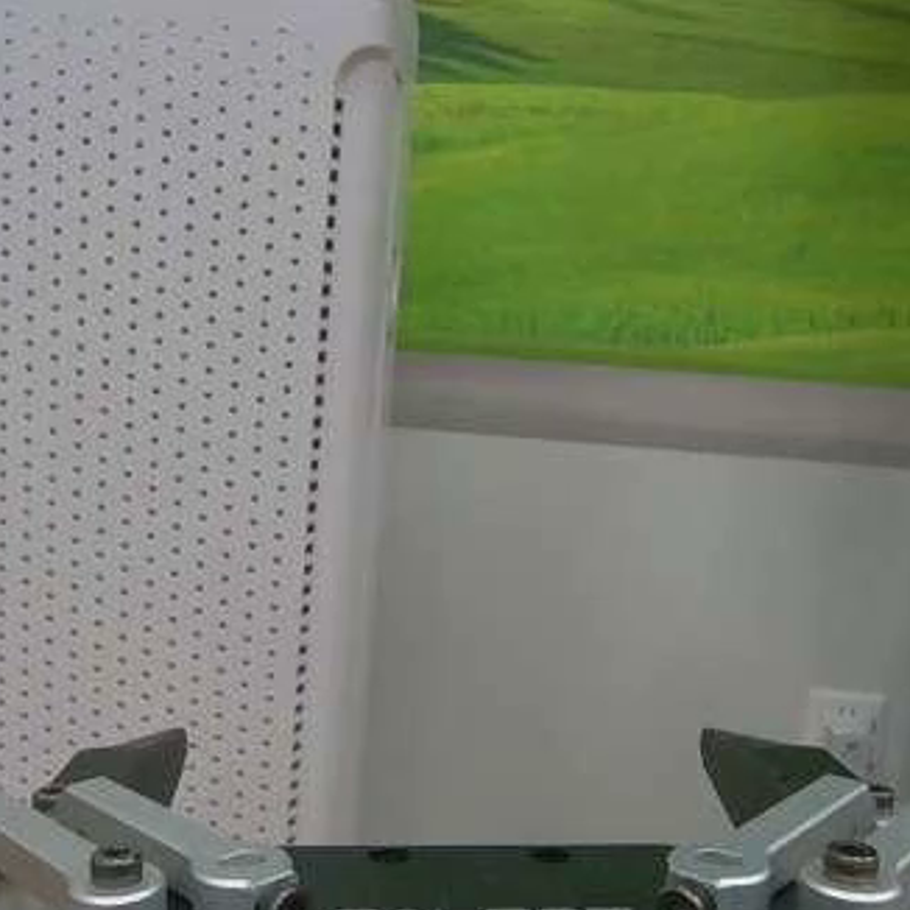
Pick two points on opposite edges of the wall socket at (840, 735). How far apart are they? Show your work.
Actual span ≈ 8.5 cm
Opposite edges: (805, 735), (883, 735)
Span in the image = 883 - 805 = 78 px
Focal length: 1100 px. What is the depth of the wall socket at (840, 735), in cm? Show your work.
Distance from the camera = focal length × actual span / span in the image = 1100 × 8.5 / 78 = 119.9 cm
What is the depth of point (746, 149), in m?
1.141
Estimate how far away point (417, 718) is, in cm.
130.1
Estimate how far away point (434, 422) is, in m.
1.229
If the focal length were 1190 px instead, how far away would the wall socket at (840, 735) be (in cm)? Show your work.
Distance from the camera = focal length × actual span / span in the image = 1190 × 8.5 / 78 = 129.7 cm
